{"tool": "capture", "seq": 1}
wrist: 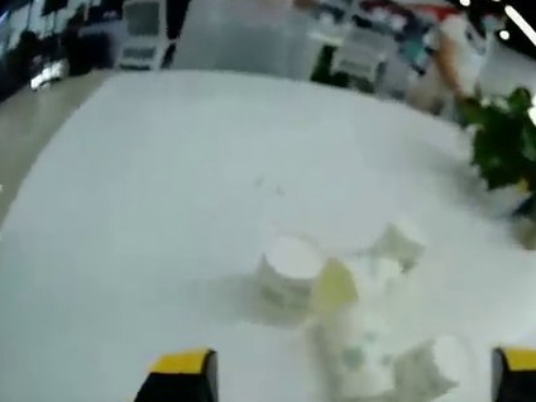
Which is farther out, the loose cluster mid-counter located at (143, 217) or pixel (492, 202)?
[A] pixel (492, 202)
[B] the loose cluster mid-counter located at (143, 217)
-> A
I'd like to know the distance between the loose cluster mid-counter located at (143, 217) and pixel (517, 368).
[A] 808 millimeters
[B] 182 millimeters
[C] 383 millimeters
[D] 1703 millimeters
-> C
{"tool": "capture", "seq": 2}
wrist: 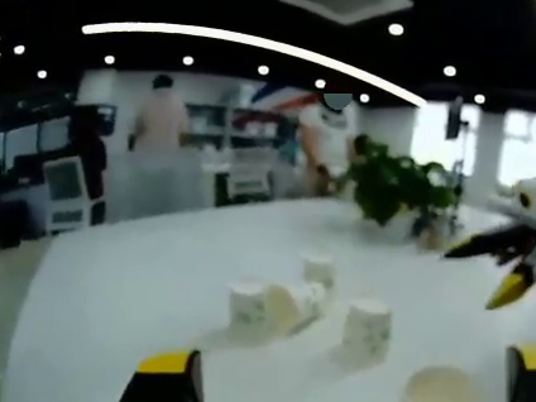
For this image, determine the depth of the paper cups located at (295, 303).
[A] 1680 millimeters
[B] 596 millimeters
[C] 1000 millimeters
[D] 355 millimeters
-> D
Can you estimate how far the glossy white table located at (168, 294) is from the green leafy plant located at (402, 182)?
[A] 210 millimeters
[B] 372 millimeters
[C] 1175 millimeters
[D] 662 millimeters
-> D
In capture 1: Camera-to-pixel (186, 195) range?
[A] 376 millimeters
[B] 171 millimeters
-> A
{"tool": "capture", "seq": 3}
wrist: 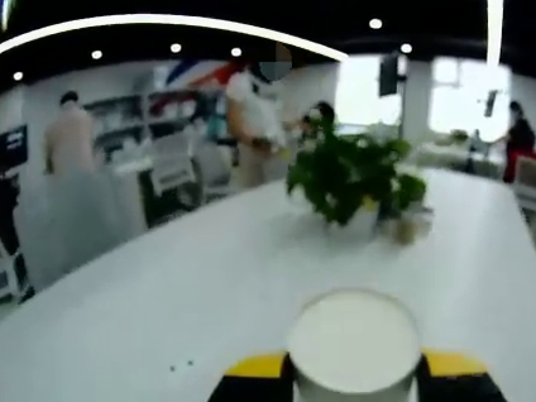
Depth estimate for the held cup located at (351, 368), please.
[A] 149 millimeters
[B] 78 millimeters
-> B
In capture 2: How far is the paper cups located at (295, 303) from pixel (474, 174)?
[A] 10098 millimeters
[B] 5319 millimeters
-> B
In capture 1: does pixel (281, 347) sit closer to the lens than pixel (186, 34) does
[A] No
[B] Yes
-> B
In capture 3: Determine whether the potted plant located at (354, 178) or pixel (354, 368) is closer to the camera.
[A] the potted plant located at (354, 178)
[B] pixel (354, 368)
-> B
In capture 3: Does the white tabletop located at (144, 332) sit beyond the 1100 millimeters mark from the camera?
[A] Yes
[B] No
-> B
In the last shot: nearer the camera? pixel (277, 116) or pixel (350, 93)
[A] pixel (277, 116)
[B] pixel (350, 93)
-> A
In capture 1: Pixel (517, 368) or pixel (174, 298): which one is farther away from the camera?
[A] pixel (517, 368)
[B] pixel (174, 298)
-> B
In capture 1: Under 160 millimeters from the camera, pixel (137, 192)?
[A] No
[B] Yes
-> A
